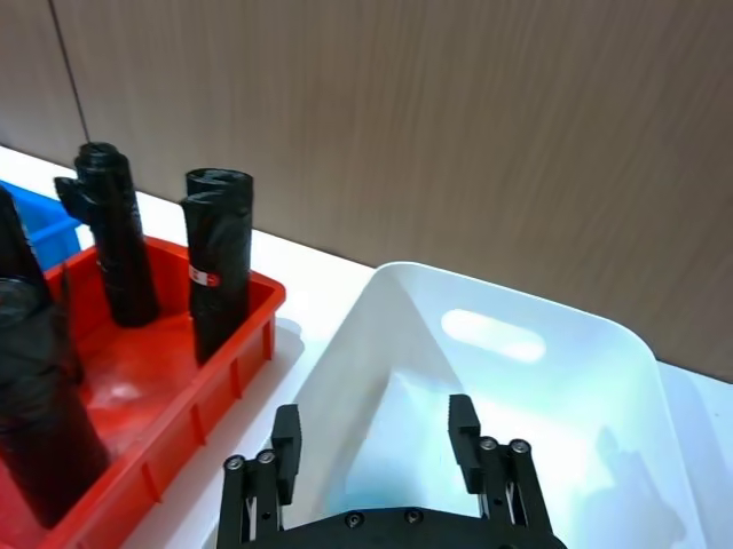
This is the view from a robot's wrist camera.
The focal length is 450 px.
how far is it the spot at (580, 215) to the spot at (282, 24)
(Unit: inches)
approximately 13.0 in

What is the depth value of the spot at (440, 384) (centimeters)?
approximately 38.7 cm

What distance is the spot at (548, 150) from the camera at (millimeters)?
approximately 394 mm

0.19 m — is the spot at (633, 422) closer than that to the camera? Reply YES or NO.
NO

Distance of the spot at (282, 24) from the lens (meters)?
approximately 0.423 m

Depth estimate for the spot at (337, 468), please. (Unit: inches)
approximately 12.6 in

